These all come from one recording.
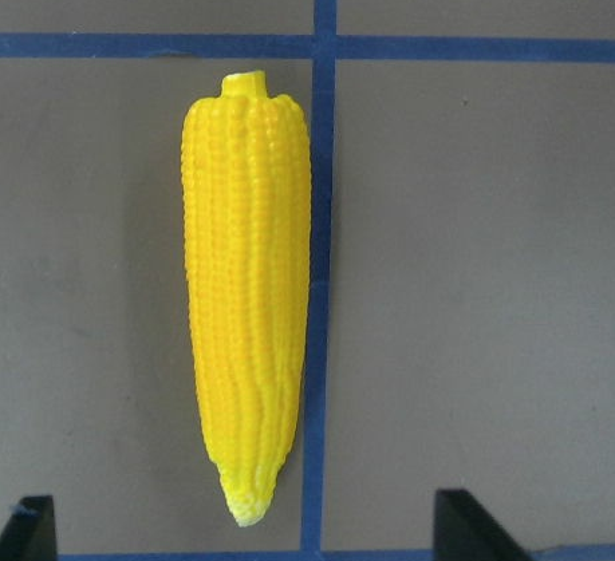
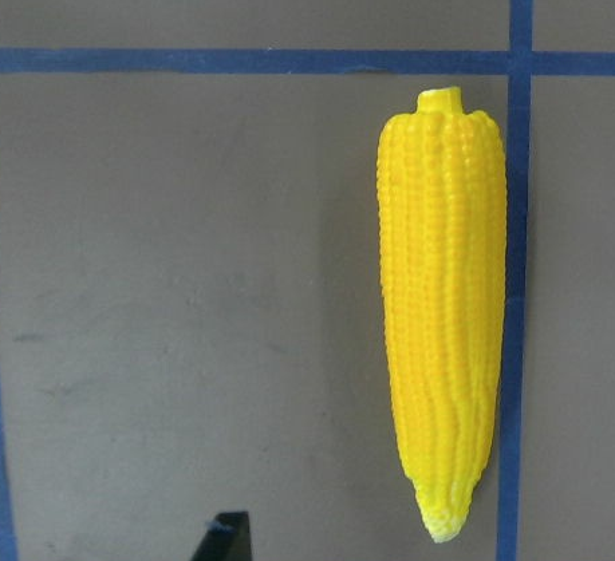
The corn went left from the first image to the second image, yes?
no

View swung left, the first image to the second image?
yes

